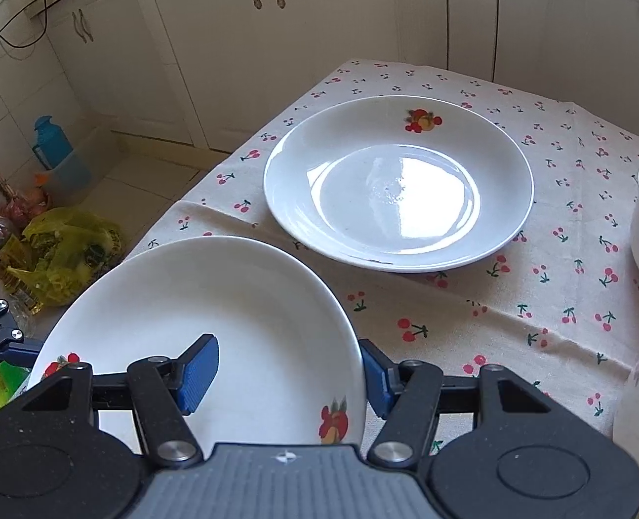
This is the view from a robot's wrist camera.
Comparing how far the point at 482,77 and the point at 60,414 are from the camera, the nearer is the point at 60,414.
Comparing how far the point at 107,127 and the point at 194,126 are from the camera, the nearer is the point at 194,126.
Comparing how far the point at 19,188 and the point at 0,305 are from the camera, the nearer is the point at 0,305.
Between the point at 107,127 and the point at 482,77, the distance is 1466 mm.
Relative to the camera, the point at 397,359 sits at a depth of 181 mm.
